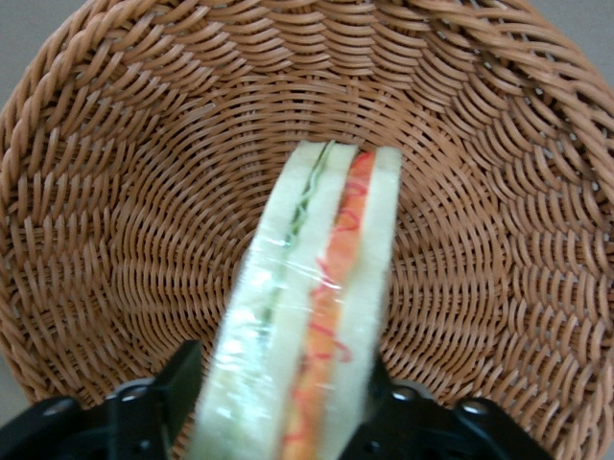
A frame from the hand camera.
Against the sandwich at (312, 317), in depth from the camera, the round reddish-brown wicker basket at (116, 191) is farther.
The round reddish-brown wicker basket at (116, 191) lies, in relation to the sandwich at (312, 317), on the left side of it in the image.
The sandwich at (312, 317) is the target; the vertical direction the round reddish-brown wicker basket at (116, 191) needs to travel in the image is down.
